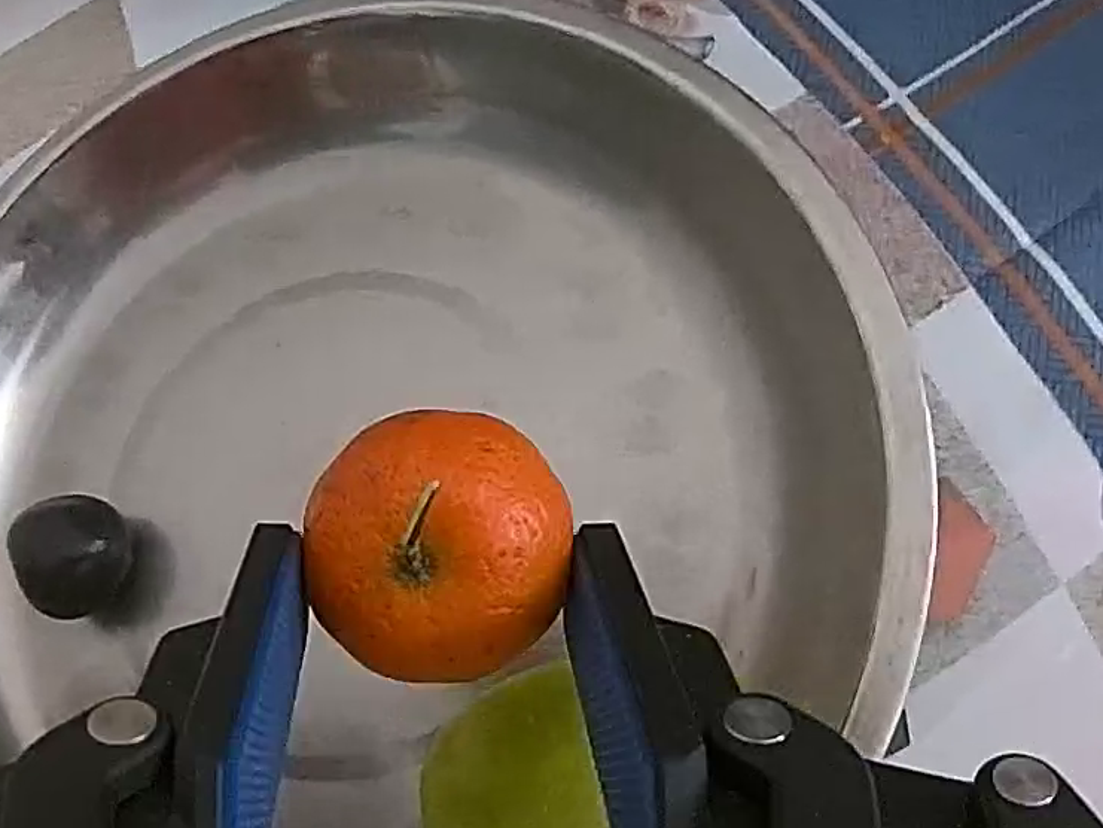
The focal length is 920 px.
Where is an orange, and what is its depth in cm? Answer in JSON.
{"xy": [439, 545], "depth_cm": 10.9}
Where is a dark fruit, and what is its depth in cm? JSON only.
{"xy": [70, 556], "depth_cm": 18.5}
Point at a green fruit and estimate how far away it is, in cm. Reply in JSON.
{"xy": [521, 769], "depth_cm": 12.7}
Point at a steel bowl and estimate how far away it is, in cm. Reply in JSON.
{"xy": [432, 128], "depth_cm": 21.9}
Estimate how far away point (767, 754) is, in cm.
7.0
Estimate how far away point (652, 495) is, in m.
0.17
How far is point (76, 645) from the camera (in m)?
0.20
